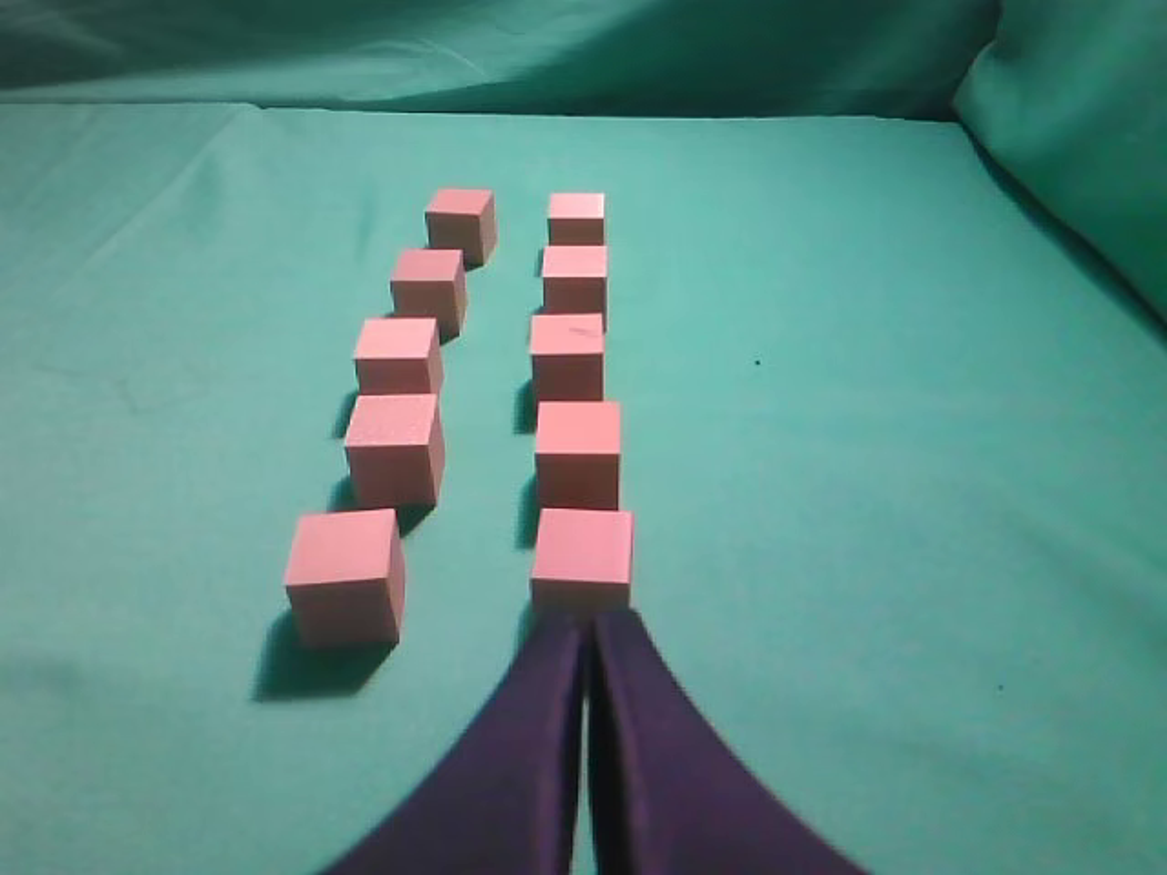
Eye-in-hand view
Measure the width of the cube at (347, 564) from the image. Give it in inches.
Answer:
1.5 in
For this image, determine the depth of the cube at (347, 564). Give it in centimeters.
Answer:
26.2 cm
